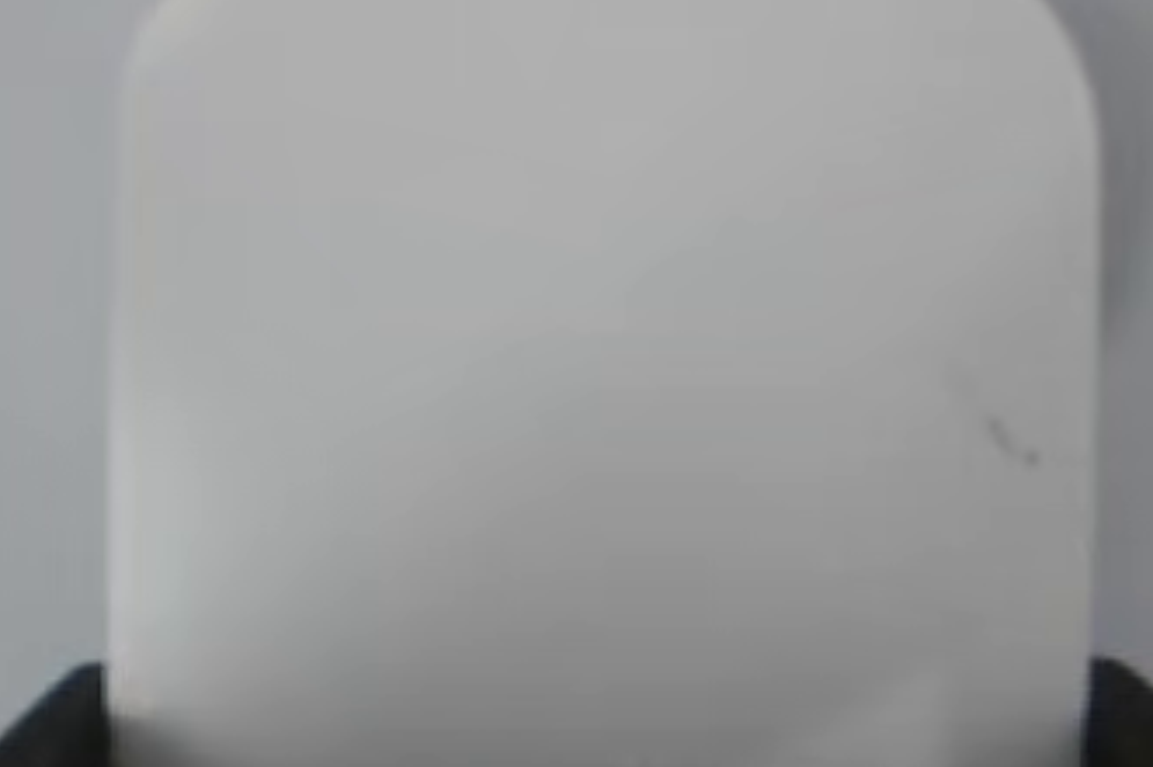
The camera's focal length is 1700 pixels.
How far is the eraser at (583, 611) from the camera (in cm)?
10.4
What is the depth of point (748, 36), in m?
0.10
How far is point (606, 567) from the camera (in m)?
0.10
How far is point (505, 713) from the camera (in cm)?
10.4
